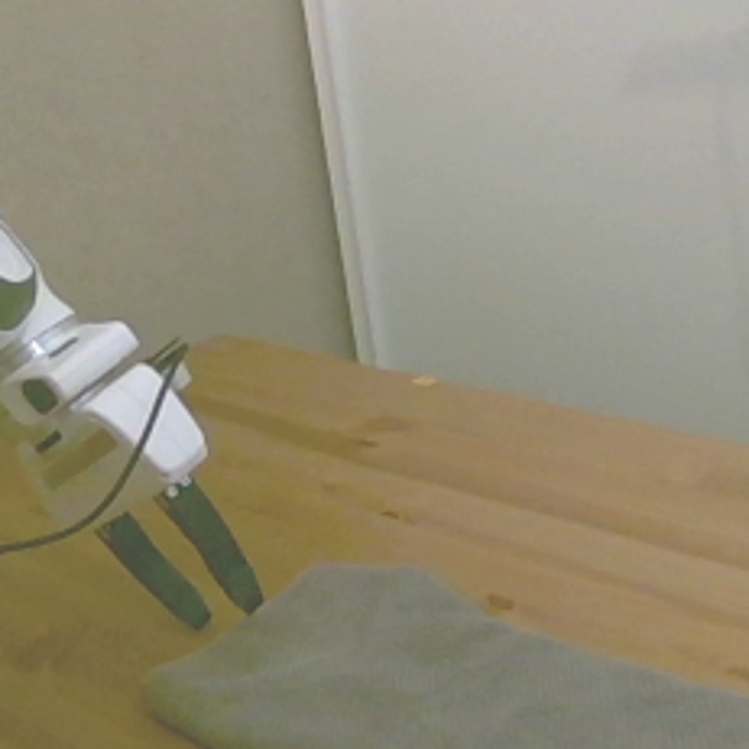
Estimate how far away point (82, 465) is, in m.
0.847
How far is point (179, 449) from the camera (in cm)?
78.3
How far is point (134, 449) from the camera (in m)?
0.785
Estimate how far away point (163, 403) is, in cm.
79.2
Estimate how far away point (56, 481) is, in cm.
89.3
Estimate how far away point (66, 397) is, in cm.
77.9
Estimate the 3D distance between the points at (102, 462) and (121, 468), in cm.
2.1
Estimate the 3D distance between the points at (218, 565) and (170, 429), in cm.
10.1
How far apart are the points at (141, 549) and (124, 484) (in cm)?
9.2
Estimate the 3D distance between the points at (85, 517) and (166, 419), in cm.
14.8
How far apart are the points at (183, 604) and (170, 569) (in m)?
0.026
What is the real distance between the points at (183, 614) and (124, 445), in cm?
16.6
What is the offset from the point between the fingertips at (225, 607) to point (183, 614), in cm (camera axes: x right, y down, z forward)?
-3.3, 1.2, 2.4
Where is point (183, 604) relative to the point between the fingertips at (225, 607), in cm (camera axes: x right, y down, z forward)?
-3.3, 0.6, 2.7
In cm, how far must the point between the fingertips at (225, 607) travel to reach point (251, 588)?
4.8
